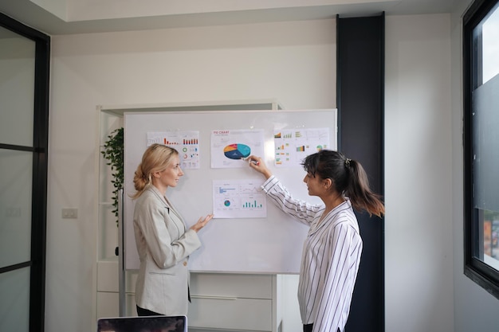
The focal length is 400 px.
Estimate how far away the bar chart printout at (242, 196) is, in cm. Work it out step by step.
Opposite edges: (212, 198), (266, 198)
Real size ≈ 33.0 cm
Size in pixels = 266 − 212 = 54 px
Depth = focal length × real size ÷ size in pixels = 400 × 33.0 ÷ 54 = 244.4 cm
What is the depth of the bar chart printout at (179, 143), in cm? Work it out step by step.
Opposite edges: (147, 146), (199, 146)
Real size ≈ 32.9 cm
Size in pixels = 199 − 147 = 52 px
Depth = focal length × real size ÷ size in pixels = 400 × 32.9 ÷ 52 = 253.1 cm
